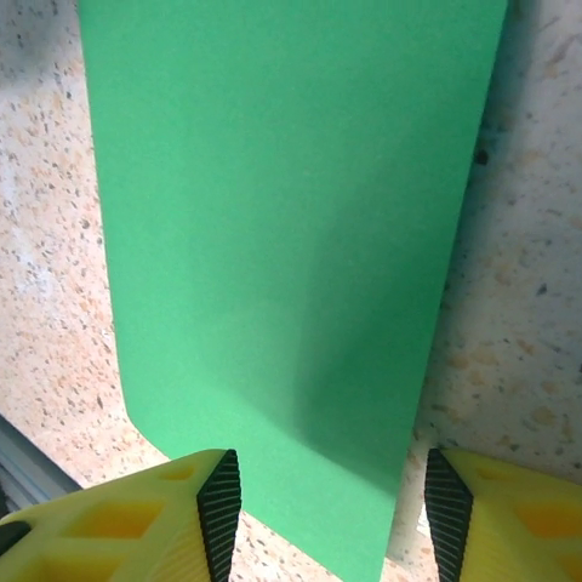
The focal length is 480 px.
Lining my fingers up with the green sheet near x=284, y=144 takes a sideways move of 1 centimeter left.
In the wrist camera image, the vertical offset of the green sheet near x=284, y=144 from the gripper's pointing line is 6 centimeters up.
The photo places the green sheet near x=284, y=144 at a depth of 9 centimeters.
